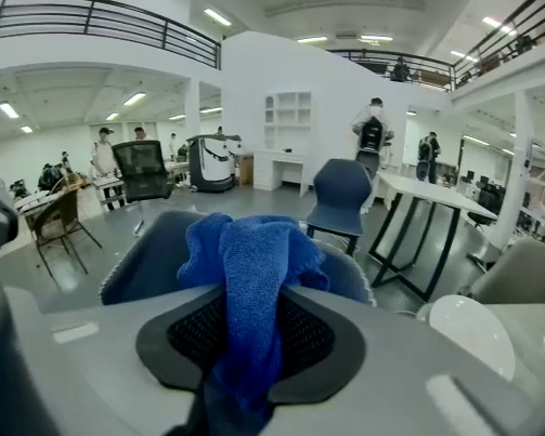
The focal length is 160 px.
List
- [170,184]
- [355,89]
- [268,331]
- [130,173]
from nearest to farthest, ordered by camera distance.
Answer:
1. [268,331]
2. [130,173]
3. [170,184]
4. [355,89]

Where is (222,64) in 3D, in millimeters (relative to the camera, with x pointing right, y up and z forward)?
(-1126, 3727, 2902)

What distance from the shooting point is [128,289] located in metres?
0.201

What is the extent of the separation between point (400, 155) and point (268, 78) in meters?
2.916

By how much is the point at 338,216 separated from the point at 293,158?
1.863 metres

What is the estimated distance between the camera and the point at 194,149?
258.5cm

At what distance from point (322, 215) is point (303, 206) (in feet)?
4.289

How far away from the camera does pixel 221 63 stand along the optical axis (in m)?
2.907

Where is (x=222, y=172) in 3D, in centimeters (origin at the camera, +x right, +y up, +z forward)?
(-91.9, 84.5, 287.3)

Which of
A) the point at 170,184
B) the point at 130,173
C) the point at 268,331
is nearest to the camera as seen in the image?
the point at 268,331

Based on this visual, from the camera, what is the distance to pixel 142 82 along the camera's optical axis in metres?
2.358

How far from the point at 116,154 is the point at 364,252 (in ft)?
8.451

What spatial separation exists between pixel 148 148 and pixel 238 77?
3.090 meters

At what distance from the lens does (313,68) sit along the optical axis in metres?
2.321

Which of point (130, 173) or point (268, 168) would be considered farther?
point (268, 168)

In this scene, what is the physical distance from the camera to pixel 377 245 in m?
1.398

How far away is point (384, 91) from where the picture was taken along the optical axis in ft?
6.959

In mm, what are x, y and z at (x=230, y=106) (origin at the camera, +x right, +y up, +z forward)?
(-941, 2594, 3239)

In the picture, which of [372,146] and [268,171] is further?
[268,171]

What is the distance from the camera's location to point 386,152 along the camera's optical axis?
252.0 cm

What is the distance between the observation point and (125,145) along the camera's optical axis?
1.019 m

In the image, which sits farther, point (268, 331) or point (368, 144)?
point (368, 144)

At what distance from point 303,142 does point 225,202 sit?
1.854 meters
